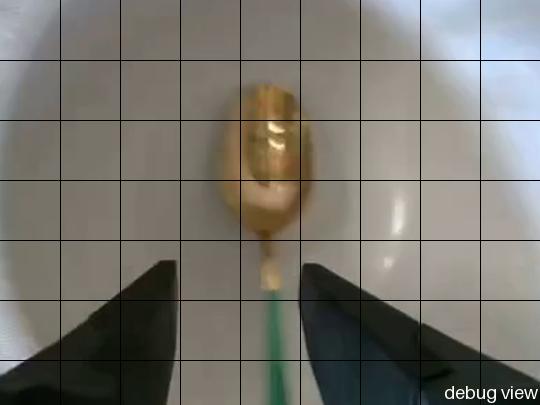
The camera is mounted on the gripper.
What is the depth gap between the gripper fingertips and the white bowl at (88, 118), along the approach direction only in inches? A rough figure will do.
3

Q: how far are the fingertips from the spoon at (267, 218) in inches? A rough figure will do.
2

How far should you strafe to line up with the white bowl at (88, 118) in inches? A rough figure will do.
left: 2

